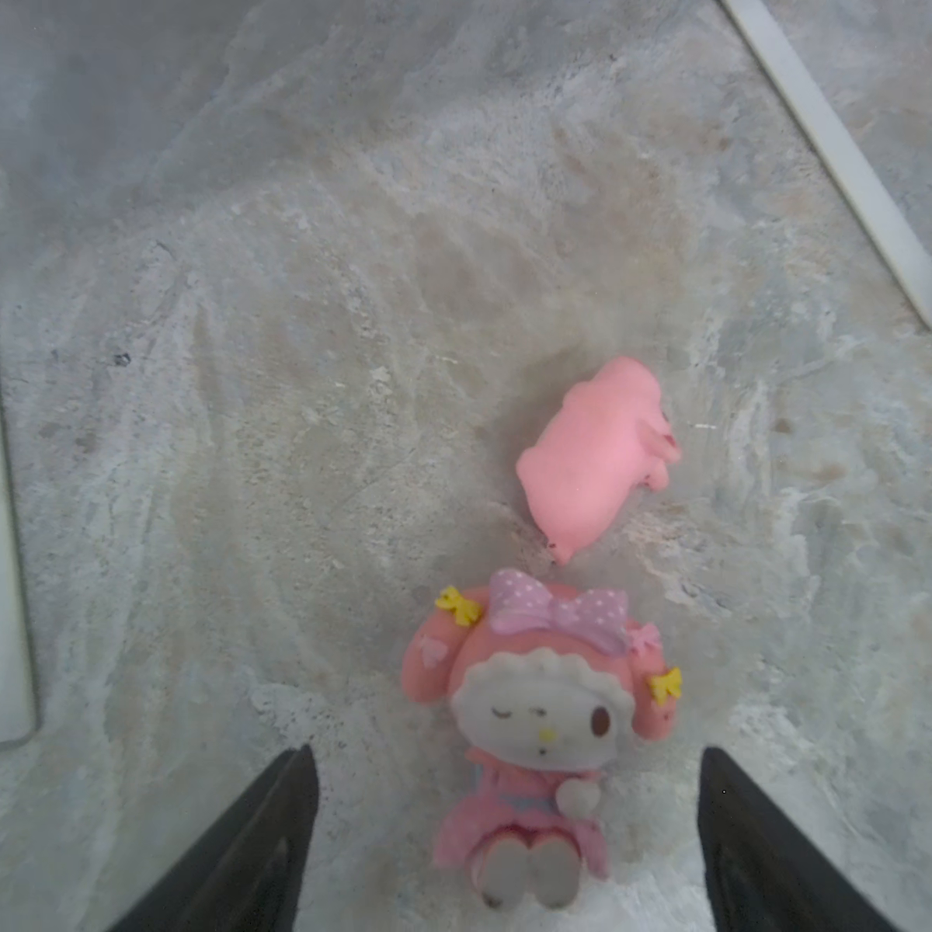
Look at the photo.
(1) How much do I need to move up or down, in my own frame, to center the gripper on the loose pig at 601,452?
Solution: 3.7cm up
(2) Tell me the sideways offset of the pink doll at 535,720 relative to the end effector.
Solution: 0.6cm to the right
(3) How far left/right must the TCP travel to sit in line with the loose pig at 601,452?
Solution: 2.3cm to the right
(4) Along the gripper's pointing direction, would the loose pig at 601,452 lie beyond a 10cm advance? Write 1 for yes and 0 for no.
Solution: 0
